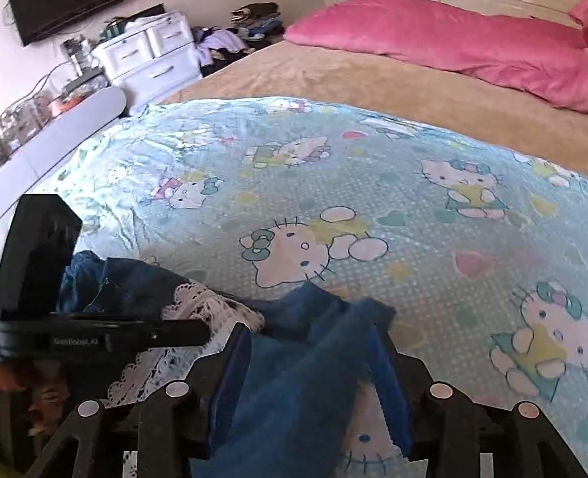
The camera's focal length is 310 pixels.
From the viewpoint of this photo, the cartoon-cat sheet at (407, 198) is 30.0 cm away.
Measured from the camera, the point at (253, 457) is 14.5 cm away.
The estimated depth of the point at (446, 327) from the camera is 19.6 cm.
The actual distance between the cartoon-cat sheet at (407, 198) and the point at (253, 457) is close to 26.7 cm.
